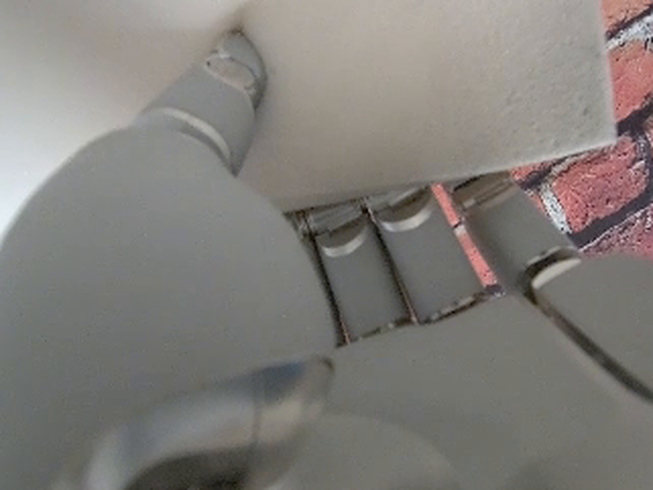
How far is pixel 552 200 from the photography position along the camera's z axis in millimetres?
416

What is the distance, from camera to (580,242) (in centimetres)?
42.3

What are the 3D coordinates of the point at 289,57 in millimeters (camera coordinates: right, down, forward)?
(-11, -50, 127)

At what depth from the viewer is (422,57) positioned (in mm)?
122

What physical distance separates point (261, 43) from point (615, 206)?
0.408 m

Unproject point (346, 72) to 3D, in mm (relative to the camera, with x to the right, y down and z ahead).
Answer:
(6, -45, 126)

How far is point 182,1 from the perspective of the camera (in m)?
0.128

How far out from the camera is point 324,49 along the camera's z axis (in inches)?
4.94

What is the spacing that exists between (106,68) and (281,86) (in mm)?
56

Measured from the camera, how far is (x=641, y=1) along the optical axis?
40.0 cm

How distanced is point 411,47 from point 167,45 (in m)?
0.073

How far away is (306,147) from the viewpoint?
132 millimetres

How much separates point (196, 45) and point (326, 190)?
2.23 inches

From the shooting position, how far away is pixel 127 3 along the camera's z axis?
5.05 inches

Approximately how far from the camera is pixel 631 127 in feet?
1.351

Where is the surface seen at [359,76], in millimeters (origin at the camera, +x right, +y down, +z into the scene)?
(9, -44, 125)
